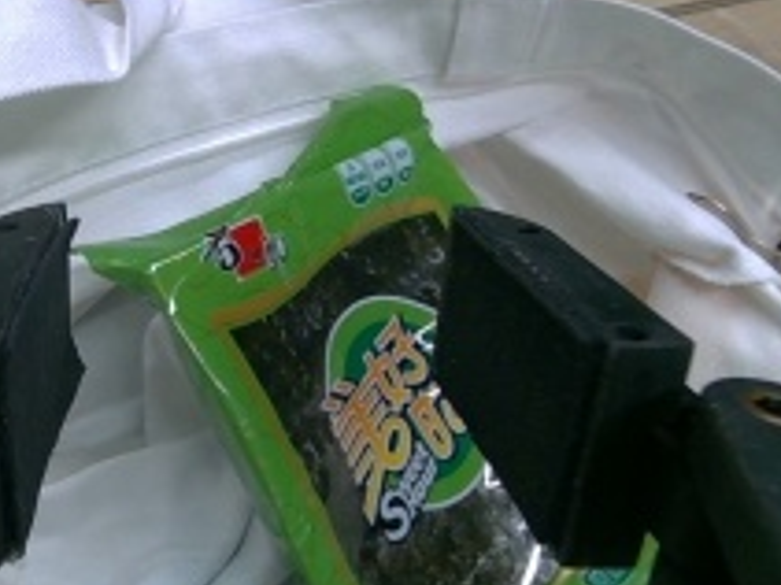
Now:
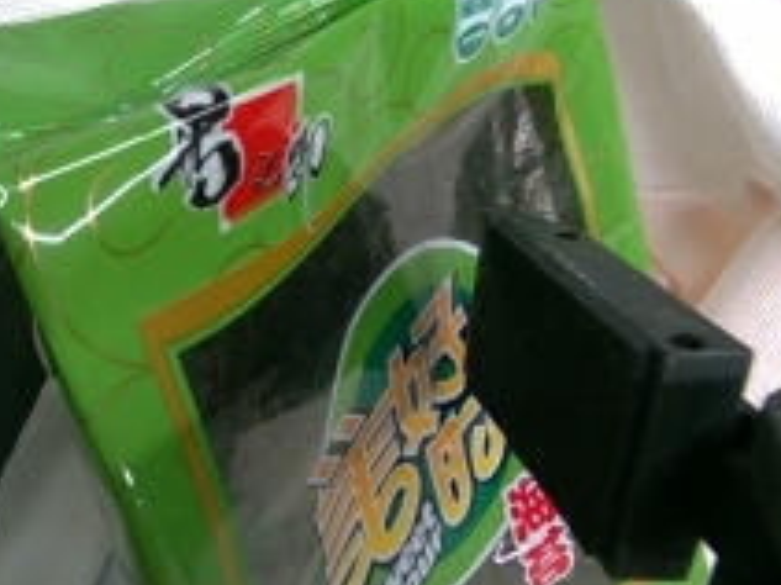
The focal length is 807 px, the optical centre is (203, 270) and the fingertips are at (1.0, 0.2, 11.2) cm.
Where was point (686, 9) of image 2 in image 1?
[545, 161]
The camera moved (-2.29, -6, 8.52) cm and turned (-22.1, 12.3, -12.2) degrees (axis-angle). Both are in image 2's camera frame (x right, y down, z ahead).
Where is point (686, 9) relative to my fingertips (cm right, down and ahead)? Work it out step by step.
Same point in image 1: (545, 161)
Lens distortion: small
With the camera's turn undone = (545, 161) rotated by (22.1, -12.3, 12.2) degrees = (431, -104)
Disparity in x = 431 − 686 = -255 px
Pixels from centre = 431 − 203 = 228 px
Depth = (focal length × move right − pixels from centre × move ahead) ÷ disparity = (807 × (-2.29) − 228 × 8.52) ÷ (-255) = (-1848.03 − 1942.56) ÷ (-255) = -3790.59 ÷ (-255) = 14.9 cm
Right of the camera = (x − centre x) × depth ÷ focal length = (686 − 203) × 14.9 ÷ 807 = 8.9 cm
Down from the camera = (y − centre y) × depth ÷ focal length = (9 − 270) × 14.9 ÷ 807 = -4.8 cm
Offset = (right, down, depth) − fingertips = (8.9, -4.8, 14.9) − (1.0, 0.2, 11.2) = (7.9, -5.0, 3.7) cm
Would closing now pinch that exact spot? no
